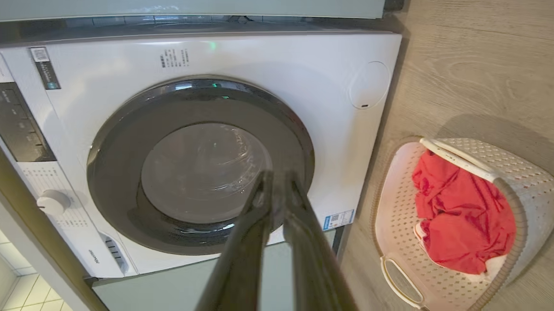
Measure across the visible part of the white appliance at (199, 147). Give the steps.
True span ≈ 80.6 cm
Opposite edges: (14, 164), (376, 131)
Span in pixels = √((376 − 14)² + (164 − 131)²) = 364 px
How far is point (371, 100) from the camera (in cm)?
58.1
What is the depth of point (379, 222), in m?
0.508
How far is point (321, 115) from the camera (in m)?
0.558
